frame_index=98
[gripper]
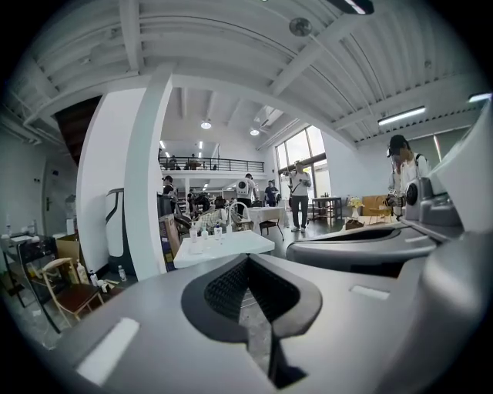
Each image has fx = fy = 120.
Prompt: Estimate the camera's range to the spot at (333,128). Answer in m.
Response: 2.34m from the camera.

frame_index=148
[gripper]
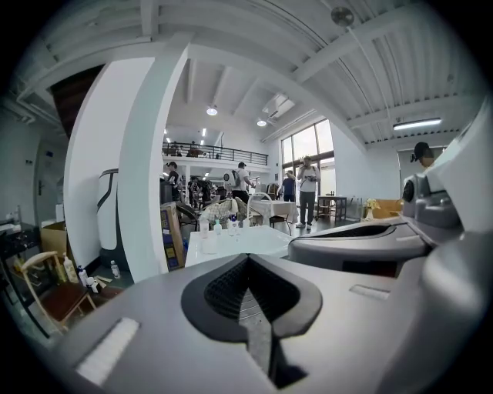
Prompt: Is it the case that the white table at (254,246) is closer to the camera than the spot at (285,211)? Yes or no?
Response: yes

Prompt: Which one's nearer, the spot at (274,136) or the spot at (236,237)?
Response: It looks like the spot at (236,237) is nearer.

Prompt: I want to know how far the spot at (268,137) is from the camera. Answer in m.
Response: About 7.07m from the camera.

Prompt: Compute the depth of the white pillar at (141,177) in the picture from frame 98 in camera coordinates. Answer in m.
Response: 0.78m, roughly.

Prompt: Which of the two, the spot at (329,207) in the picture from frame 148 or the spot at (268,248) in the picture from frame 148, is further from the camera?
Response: I think the spot at (329,207) in the picture from frame 148.

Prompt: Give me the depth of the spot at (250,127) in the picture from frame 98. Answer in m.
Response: 7.18m, roughly.

